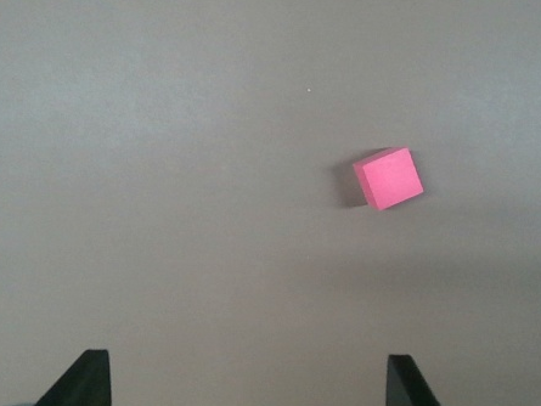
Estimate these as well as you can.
The straight-line distance between the gripper tips and the pink cube is 44 centimetres.
